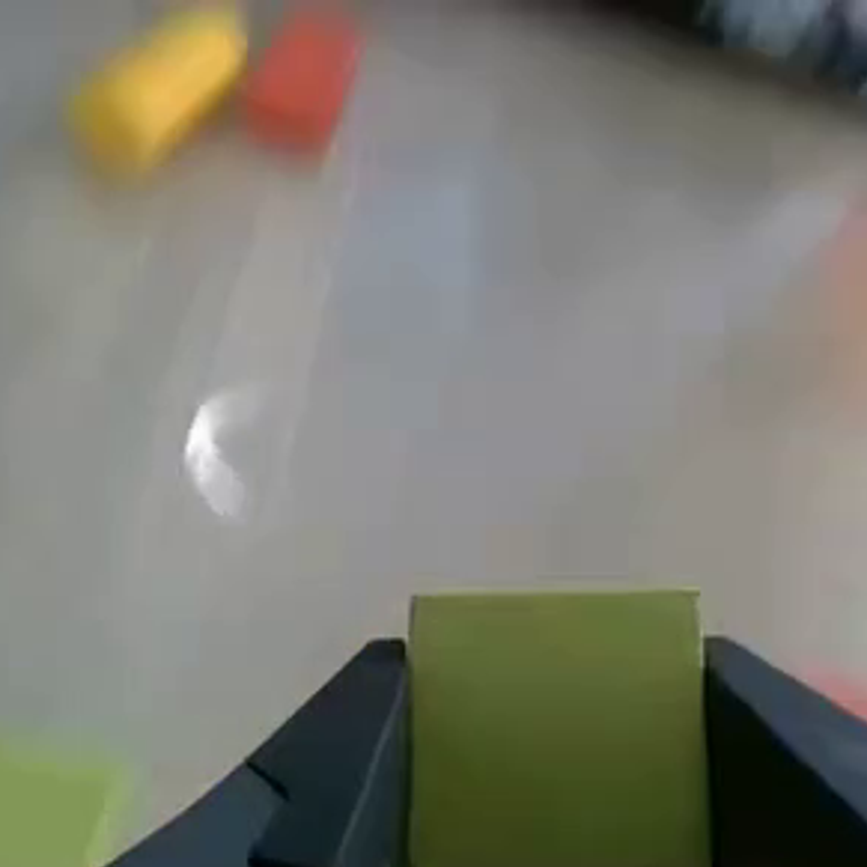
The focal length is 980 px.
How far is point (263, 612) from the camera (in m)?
0.242
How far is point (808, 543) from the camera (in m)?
0.305
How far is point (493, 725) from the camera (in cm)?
9.4
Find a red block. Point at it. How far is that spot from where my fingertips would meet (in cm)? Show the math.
Where the fingertips would meet: pixel (574, 694), depth ≈ 10.9 cm
Red block: pixel (302, 75), depth ≈ 33.2 cm
Forward = object depth - fingertip depth = 33.2 - 10.9 = 22.3 cm
Right of the fingertips ≈ -7.1 cm
Down from the fingertips ≈ -17.4 cm
Distance = √(forward² + right² + down²) = √(22.3² + (-7.1)² + (-17.4)²) = 29.2 cm
